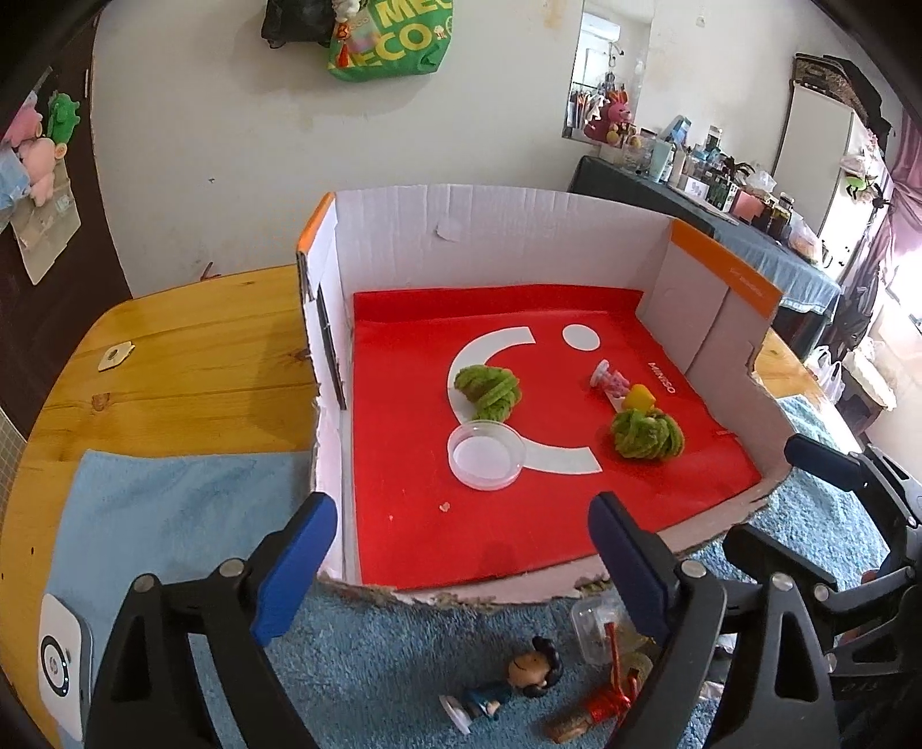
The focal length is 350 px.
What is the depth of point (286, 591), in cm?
7.0
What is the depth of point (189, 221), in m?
0.871
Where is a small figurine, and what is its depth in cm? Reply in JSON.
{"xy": [533, 672], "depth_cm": 10.7}
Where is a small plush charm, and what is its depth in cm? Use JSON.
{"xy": [491, 388], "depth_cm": 20.0}
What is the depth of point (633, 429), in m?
0.185
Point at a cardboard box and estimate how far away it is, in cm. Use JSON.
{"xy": [709, 307], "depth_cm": 22.5}
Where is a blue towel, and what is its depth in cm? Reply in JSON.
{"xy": [363, 669], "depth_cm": 11.6}
